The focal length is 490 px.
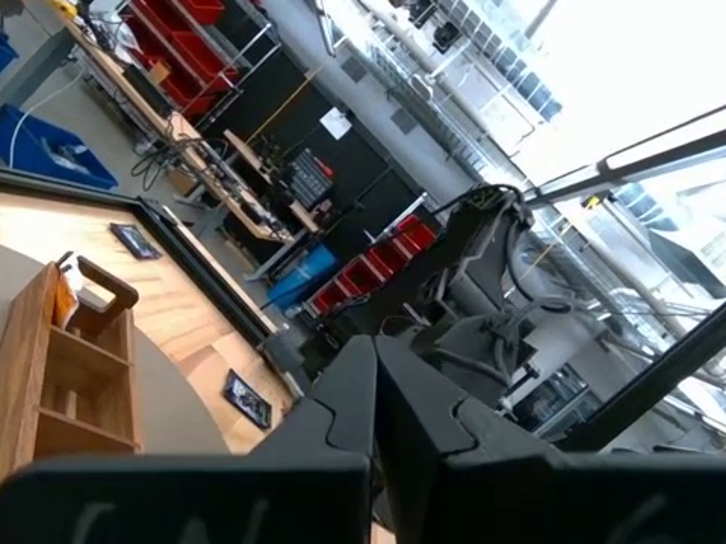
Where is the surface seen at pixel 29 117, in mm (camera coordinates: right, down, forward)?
(-1705, -793, 2373)

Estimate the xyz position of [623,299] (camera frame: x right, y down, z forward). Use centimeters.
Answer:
(215.1, 23.3, 419.2)

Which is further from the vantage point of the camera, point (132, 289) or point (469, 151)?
point (469, 151)

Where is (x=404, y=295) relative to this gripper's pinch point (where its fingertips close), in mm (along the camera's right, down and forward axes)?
(56, 14, 600)

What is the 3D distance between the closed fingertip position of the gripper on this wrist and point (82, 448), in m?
0.25

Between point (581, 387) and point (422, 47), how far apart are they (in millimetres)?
3239

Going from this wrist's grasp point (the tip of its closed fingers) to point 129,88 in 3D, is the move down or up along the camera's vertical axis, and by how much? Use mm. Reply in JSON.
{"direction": "up", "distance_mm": 791}

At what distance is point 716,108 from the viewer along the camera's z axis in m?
2.04

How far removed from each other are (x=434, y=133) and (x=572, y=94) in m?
1.15

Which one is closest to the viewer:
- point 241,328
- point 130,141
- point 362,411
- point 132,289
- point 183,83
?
point 362,411

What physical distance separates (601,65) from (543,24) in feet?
1.75

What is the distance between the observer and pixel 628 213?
385.4cm

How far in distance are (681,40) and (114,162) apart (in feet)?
11.69

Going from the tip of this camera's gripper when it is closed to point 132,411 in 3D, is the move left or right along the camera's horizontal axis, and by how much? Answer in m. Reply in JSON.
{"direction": "left", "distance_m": 0.157}

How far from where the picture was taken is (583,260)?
421.9 cm

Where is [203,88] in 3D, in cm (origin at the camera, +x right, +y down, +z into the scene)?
(-140.8, -161.6, 421.6)

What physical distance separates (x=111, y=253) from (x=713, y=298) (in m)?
4.41

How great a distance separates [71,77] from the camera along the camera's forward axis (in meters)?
3.45

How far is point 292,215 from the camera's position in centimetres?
394.6

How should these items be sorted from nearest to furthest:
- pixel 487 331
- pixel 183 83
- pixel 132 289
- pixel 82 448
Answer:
pixel 82 448
pixel 487 331
pixel 132 289
pixel 183 83

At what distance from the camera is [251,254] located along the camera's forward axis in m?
3.89

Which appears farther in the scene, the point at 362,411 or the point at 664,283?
the point at 664,283

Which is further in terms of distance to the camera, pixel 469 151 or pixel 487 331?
pixel 469 151

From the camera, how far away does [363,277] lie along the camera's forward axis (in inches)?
166.91

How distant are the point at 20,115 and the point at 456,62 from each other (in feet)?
10.82

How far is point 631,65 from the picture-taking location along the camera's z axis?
3.24 metres

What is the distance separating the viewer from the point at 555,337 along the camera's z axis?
14.264 ft
